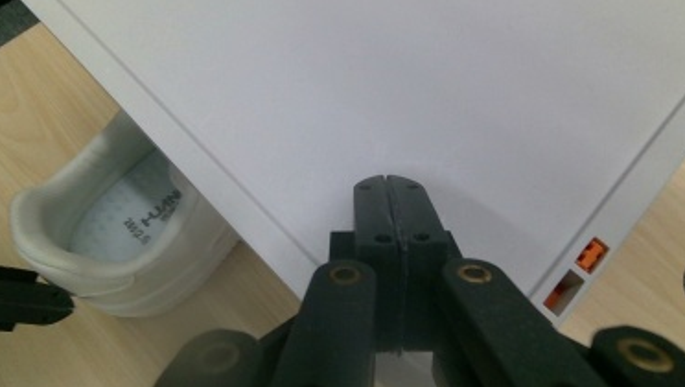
If I'm looking through this camera, how far away is point (105, 46)? Report lengths in centimetres. Roughly is fine.

14

Please report the distance between the lens and point (290, 275). Report lengths in centimetres. Roughly is fine.

9

Compute the norm of the vector from point (684, 63) to point (437, 39). Report lengths in centimetres. Roughly is fine.

8

Find the depth of point (400, 124). Report lengths in centimetres. Roughly is fine.

11

please estimate depth for point (45, 382)
Report lengths in centimetres. Roughly is fine.

26

